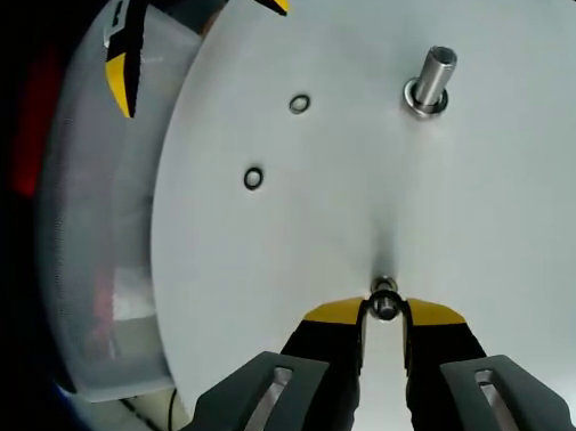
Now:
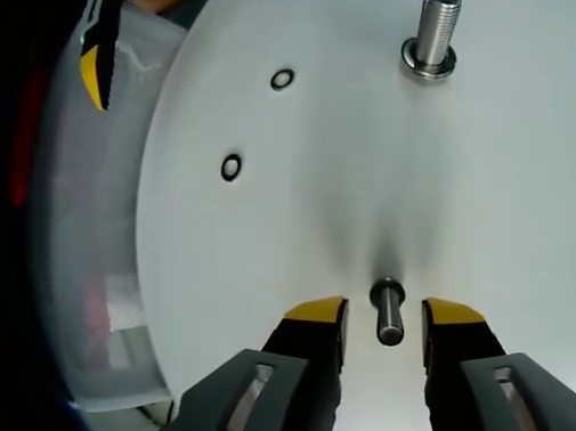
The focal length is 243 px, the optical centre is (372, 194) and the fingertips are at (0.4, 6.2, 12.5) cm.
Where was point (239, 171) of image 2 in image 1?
[261, 183]
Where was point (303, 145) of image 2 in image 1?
[318, 166]
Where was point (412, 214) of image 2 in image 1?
[406, 231]
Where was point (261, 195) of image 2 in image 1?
[280, 206]
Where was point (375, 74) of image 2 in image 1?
[380, 108]
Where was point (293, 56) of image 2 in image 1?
[310, 83]
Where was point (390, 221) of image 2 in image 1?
[388, 235]
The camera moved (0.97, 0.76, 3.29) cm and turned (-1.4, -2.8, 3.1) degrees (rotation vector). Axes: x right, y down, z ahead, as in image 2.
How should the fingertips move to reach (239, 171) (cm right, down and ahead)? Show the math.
Same point in image 1: (261, 183)
Lens distortion: too large to triangulate
Depth ≈ 14.6 cm
Right of the camera ≈ -9.0 cm
Down from the camera ≈ -1.5 cm
Offset = (right, down, depth) - fingertips = (-9.0, -1.5, 14.6) - (0.4, 6.2, 12.5) = (-9.4, -7.7, 2.1) cm
Between the fingers? no
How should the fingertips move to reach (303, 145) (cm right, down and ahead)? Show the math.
Same point in image 1: (318, 166)
Lens distortion: small
Corrected for the turn = (318, 166) rotated by (1.4, 2.8, -3.1) degrees = (329, 163)
Disparity in x = 329 - 303 = 26 px
Pixels from centre = 329 - 372 = -43 px
Depth = (focal length × move right - pixels from centre × move ahead) / disparity = (243 × 0.97 - (-43) × 3.29) / 26 = (235.71 - (-141.47)) / 26 = 377.18 / 26 = 14.5 cm
Right of the camera ≈ -4.3 cm
Down from the camera ≈ -3.0 cm
Offset = (right, down, depth) - fingertips = (-4.3, -3.0, 14.5) - (0.4, 6.2, 12.5) = (-4.7, -9.2, 2.0) cm
Between the fingers? no
